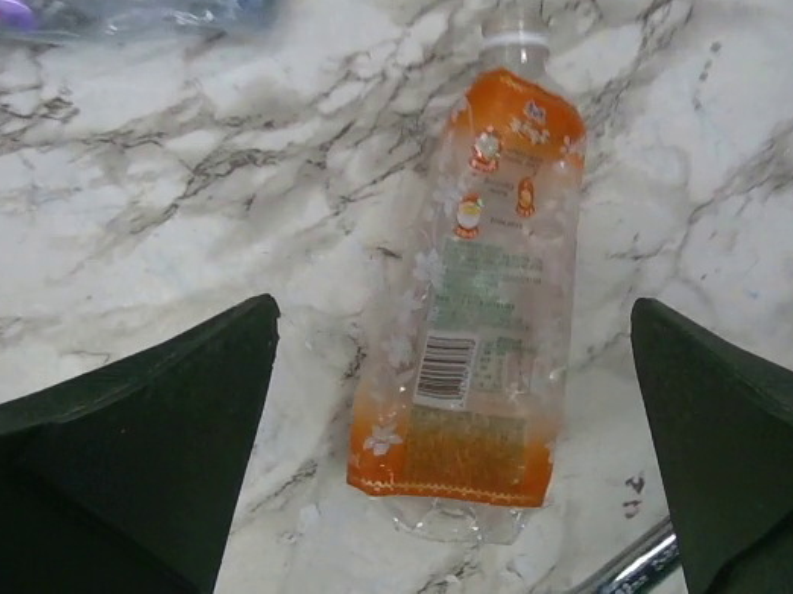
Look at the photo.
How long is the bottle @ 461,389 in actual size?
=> 229 mm
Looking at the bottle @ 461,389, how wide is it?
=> 71 mm
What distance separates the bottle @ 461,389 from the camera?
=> 237 mm
